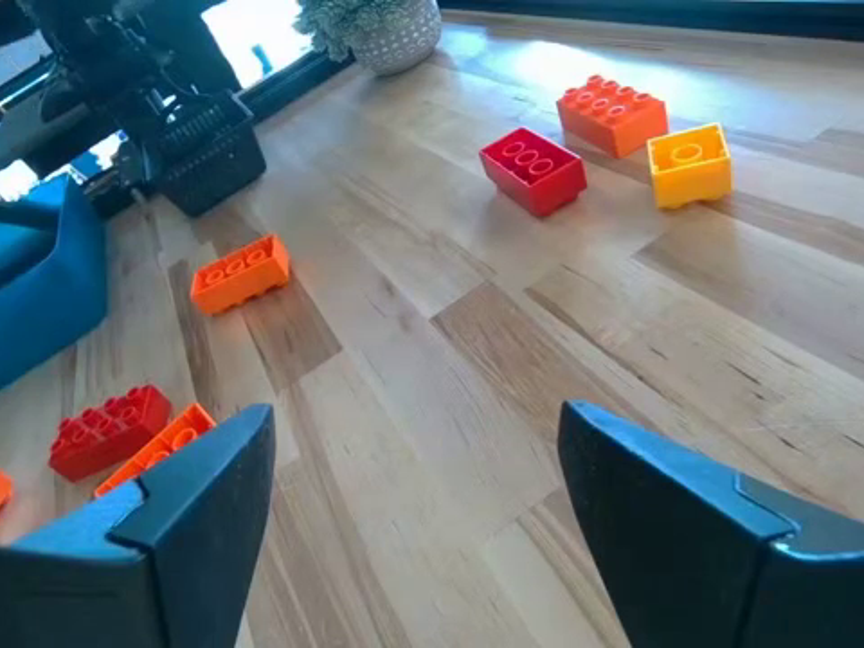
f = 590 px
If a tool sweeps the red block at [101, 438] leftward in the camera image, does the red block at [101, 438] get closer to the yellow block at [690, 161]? no
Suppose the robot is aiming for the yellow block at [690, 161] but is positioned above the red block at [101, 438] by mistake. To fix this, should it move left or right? right
